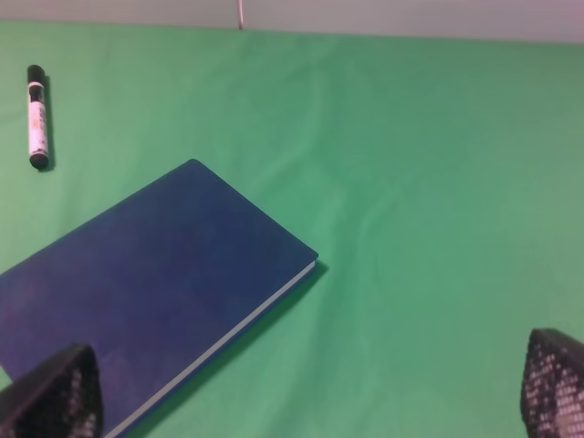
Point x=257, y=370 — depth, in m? ~0.379 metres
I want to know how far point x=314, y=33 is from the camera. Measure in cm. ~65.6 centimetres
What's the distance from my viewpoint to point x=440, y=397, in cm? ~37.0 centimetres
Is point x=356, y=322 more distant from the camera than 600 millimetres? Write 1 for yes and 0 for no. 0
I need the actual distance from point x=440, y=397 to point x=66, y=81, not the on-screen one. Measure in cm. ~47.4 centimetres
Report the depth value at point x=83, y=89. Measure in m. ~0.575 metres
